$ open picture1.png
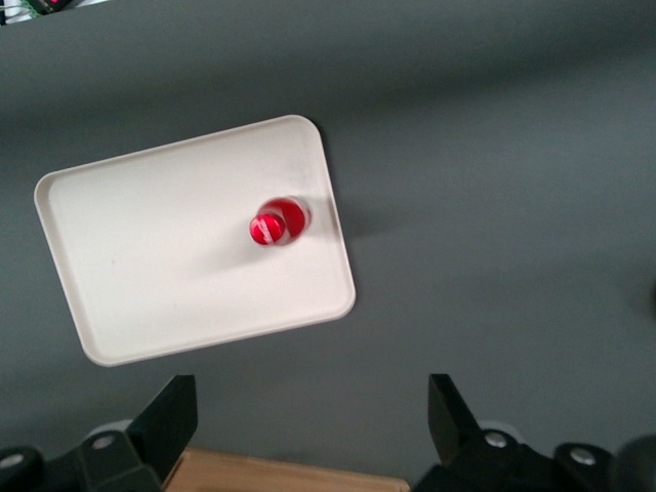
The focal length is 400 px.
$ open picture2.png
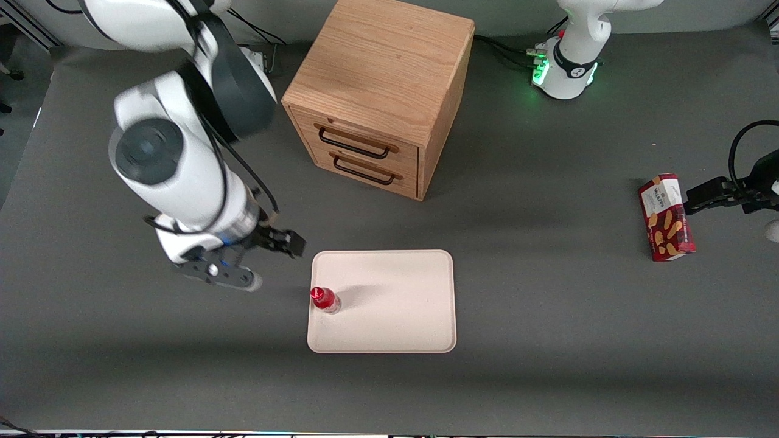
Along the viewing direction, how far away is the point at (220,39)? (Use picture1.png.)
About 478mm.
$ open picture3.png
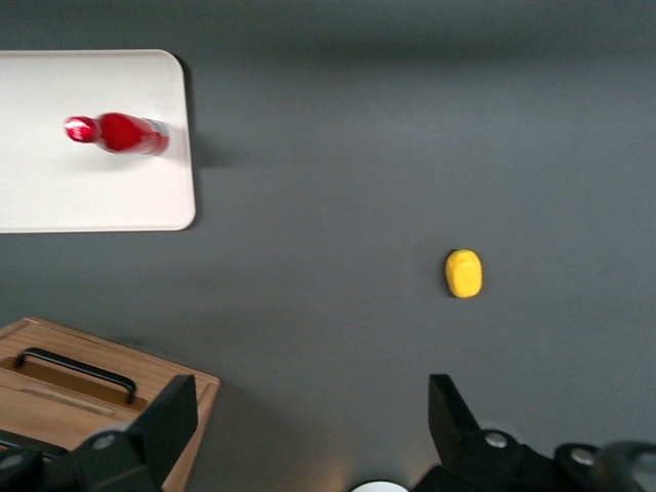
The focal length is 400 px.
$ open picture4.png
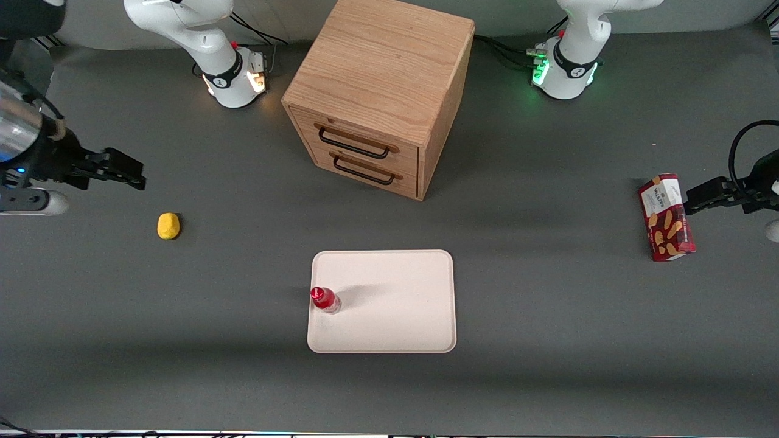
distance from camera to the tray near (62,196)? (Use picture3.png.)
Depth: 616mm.
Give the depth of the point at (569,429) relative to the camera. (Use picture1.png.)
Estimated at 557mm.
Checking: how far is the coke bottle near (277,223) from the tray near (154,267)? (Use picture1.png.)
About 270mm.
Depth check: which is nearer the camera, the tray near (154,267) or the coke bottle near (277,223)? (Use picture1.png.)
The coke bottle is closer to the camera.
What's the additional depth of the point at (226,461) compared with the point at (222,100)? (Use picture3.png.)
The gap is 138mm.
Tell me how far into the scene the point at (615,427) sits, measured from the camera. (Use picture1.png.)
Depth: 557mm.
